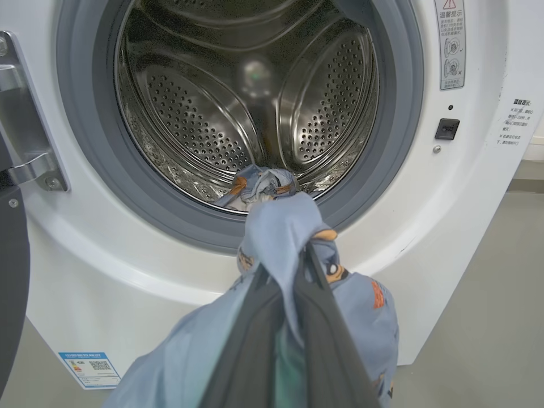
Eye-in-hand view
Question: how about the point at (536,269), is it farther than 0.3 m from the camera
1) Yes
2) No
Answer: 1

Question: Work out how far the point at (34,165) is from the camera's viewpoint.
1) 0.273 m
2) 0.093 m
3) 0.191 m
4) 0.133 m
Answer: 1

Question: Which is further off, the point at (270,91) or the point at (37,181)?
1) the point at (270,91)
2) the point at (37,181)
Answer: 1

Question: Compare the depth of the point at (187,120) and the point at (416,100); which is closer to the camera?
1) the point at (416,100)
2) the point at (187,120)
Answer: 1

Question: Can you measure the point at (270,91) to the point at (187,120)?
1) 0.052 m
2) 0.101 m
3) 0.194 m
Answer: 3

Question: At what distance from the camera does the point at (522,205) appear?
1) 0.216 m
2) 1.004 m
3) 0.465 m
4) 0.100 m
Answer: 2

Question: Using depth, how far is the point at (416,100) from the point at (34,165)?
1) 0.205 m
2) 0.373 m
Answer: 2

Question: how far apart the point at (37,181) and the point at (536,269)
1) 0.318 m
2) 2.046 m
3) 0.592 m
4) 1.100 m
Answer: 4

